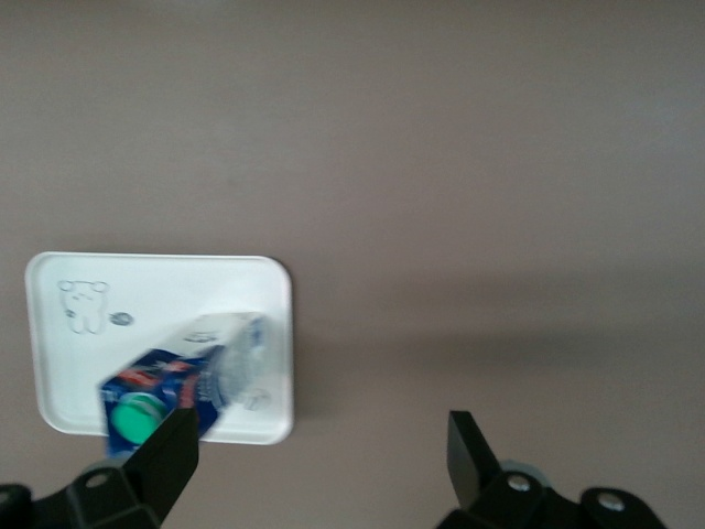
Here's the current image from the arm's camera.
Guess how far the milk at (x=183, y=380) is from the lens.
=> From the lens, the milk at (x=183, y=380) is about 31.8 cm away.
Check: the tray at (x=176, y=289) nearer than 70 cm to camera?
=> Yes.
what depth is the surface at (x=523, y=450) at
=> The surface at (x=523, y=450) lies at roughly 48.3 cm from the camera.
